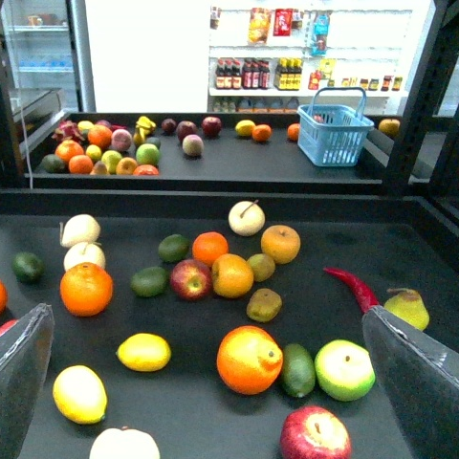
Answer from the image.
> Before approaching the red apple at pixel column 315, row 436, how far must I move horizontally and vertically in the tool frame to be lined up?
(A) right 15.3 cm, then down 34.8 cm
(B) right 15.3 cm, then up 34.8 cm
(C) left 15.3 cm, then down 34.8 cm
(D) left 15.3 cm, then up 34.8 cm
(A)
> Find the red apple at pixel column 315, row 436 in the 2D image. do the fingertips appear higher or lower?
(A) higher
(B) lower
(A)
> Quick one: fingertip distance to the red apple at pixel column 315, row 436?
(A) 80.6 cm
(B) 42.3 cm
(B)
